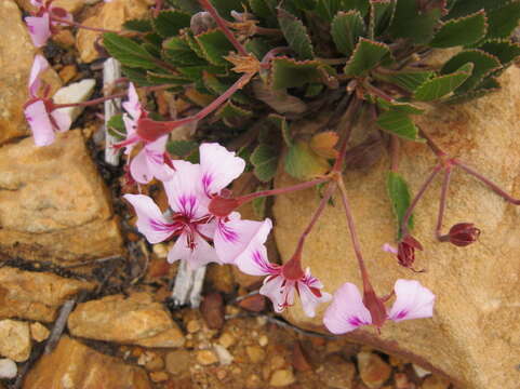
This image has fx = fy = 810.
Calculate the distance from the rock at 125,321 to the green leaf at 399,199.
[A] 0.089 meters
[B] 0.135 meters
B
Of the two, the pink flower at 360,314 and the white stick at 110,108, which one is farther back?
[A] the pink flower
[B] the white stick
B
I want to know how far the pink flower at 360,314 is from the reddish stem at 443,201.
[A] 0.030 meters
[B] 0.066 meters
B
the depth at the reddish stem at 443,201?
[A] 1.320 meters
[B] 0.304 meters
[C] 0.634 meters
B
